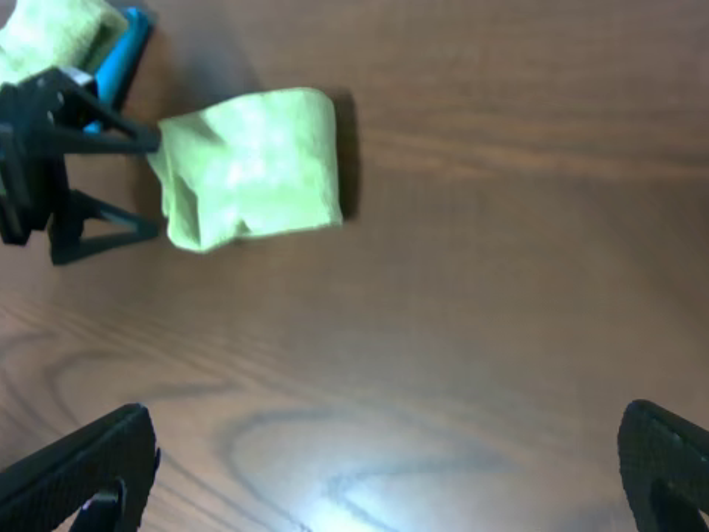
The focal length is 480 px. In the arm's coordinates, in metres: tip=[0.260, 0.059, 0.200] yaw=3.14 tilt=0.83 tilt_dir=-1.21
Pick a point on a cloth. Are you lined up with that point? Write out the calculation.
Cloth: pixel (244, 163)
Where the gripper would land if lowered vertically: (511, 432)
Gap right in the picture ~ -0.179 m
Gap up in the picture ~ 0.193 m
Picture right, in the arm's axes = (cos(yaw), sin(yaw)) = (cos(3.14), sin(3.14)) = (-1.000, 0.002)
Picture up, in the arm's axes = (-sin(yaw), cos(yaw)) = (-0.002, -1.000)
Move = gap right * picture right + gap up * picture up = -0.179 * (-1.000, 0.002) + 0.193 * (-0.002, -1.000) = (0.179, -0.193) m
Goal = tip + move = (0.260, 0.059) + (0.179, -0.193) = (0.439, -0.134) m
Length of the move = sqrt(0.179**2 + (-0.193)**2) = 0.263 m
Lined up (within 0.02 m)? 0.263 >= 0.02, so no
